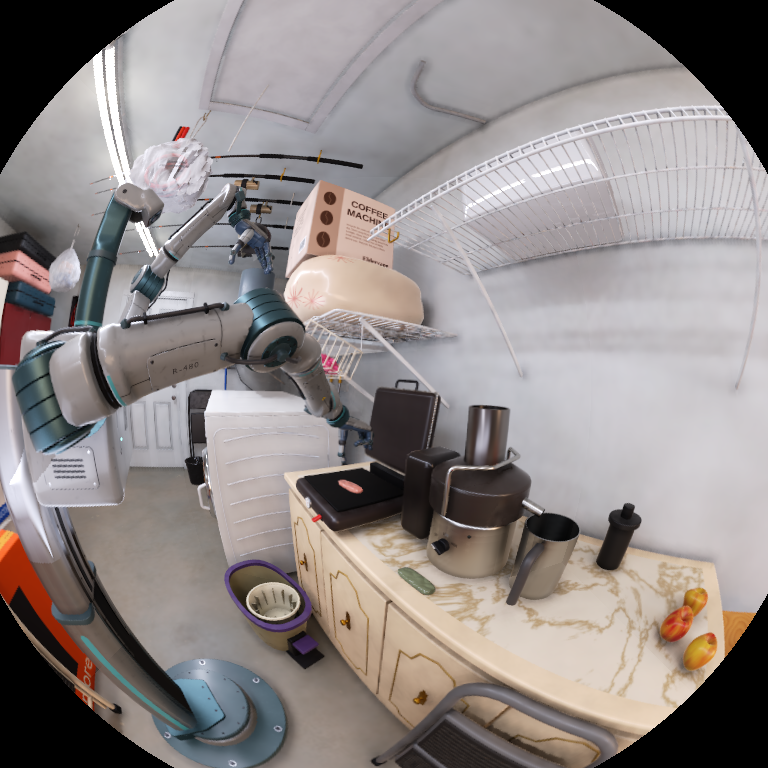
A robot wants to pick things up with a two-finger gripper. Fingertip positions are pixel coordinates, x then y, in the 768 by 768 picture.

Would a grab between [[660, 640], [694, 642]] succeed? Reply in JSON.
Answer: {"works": false, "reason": "slips"}

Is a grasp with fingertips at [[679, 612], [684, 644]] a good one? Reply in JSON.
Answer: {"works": true}

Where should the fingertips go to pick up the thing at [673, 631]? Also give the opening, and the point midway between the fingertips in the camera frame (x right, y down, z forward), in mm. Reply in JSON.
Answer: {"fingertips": [[661, 617], [688, 636]], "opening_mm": 83, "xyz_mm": [496, 415, 87]}

